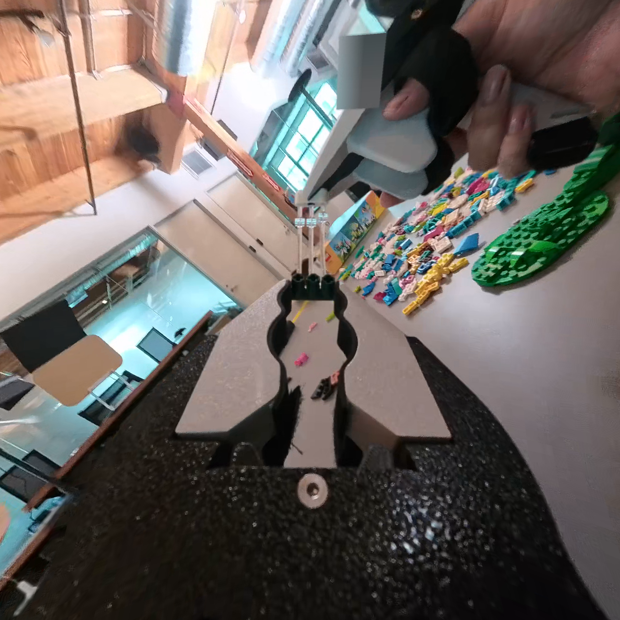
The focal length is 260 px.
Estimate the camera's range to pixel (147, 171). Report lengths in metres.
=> 4.14 meters
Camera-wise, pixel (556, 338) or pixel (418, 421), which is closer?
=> Pixel (418, 421)
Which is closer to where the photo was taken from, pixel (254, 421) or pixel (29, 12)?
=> Pixel (254, 421)
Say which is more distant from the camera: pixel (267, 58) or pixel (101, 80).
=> Pixel (267, 58)
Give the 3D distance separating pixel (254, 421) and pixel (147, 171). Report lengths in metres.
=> 5.31 meters
